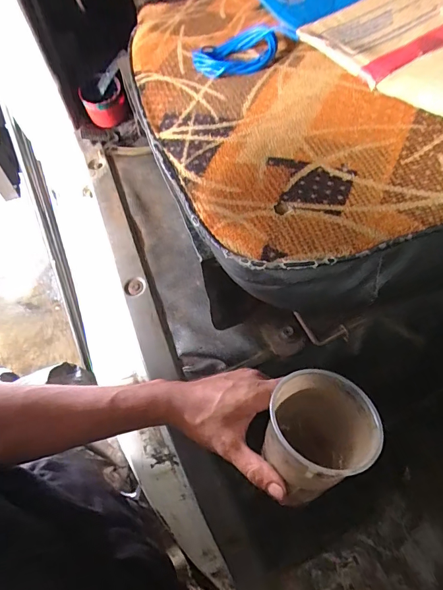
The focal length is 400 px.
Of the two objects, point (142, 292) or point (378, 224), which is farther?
point (142, 292)

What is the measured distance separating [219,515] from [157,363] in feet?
0.649

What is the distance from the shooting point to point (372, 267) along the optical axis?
0.929ft

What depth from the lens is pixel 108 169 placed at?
62.8cm

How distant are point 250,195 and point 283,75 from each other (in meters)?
0.166

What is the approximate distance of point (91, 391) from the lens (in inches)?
16.16

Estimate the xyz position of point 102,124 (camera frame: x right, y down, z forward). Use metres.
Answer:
(-0.199, -0.285, 0.665)

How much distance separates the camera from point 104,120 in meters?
0.657

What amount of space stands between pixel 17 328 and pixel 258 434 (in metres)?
1.618

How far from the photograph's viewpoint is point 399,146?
0.313 metres

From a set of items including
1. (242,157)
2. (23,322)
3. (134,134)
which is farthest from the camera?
(23,322)

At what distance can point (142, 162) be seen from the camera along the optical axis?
63.6cm

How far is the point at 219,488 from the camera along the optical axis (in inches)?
18.45

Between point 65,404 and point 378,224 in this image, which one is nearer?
point 378,224

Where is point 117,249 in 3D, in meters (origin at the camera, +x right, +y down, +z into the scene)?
(-0.140, -0.061, 0.533)

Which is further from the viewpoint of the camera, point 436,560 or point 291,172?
point 436,560

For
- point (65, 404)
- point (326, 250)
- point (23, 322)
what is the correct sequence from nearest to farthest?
1. point (326, 250)
2. point (65, 404)
3. point (23, 322)

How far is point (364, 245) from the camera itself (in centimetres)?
28.1

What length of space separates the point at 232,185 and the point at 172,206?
0.289 metres

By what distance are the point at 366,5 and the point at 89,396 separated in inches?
19.80

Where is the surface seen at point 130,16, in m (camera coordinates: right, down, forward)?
(-0.147, -0.452, 0.644)

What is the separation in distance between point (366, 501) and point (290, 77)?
0.542 m

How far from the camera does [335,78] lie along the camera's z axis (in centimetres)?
36.3
